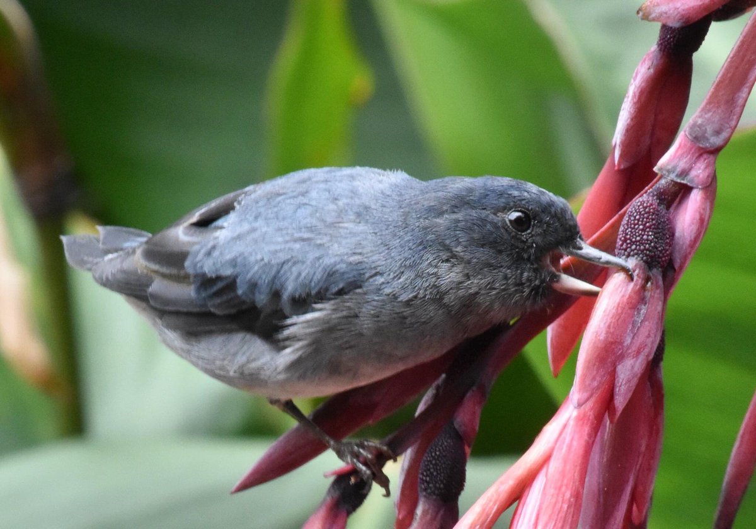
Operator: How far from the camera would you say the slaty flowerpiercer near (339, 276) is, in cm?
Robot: 26.7 centimeters.
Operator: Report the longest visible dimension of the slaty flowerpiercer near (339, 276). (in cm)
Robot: 11.3 centimeters.
